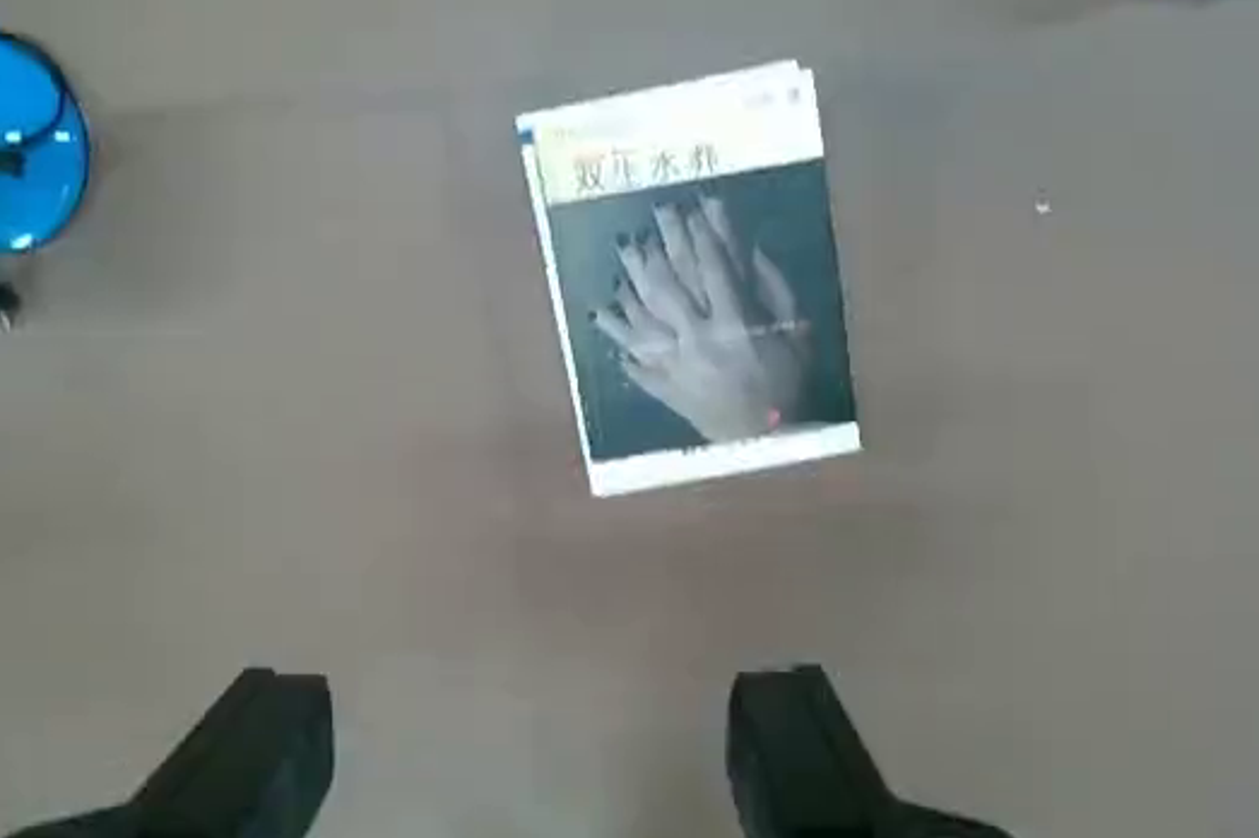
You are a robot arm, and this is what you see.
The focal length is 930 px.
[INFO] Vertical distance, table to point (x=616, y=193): 2.0 inches
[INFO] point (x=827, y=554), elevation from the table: 0.0 inches
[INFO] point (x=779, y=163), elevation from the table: 2.3 inches
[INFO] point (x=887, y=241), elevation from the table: 0.0 inches
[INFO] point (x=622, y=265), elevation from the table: 1.9 inches
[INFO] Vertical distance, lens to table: 24.3 inches
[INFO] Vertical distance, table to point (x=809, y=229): 2.2 inches
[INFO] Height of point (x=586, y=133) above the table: 2.0 inches
